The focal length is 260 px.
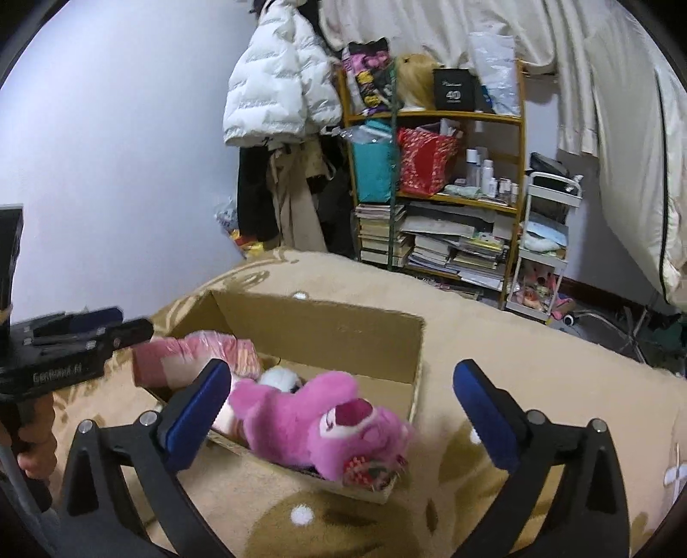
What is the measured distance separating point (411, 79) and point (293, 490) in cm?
113.7

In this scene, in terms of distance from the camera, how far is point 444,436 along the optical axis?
0.737 feet

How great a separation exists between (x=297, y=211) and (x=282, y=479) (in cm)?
110.6

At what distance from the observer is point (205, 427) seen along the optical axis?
78 mm

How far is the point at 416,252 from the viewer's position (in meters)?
1.094

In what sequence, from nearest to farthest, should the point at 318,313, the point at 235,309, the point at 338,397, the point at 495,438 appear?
the point at 495,438
the point at 338,397
the point at 318,313
the point at 235,309

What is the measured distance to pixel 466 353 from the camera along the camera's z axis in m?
0.313

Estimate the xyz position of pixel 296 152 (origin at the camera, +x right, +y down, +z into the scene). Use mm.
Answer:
(-199, -568, 1027)

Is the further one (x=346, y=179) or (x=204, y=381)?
(x=346, y=179)

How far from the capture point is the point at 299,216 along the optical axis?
1178mm

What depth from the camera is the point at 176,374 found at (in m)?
0.197

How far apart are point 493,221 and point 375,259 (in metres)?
0.537

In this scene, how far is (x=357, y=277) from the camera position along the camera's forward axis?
0.506m

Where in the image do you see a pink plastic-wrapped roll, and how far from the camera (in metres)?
(206,351), 0.225 metres

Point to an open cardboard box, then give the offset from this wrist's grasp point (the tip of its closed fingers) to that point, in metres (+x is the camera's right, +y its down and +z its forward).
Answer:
(326, 326), offset (-0.017, 0.004, 0.131)

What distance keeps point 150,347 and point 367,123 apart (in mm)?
1026

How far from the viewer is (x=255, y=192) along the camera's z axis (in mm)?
1047

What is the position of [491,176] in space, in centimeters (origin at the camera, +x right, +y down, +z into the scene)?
(56.9, -41.3, 83.4)

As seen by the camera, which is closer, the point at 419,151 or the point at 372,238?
the point at 419,151

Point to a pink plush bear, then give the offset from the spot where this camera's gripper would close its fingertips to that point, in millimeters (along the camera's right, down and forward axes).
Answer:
(317, 421), offset (-14, 36, -2)
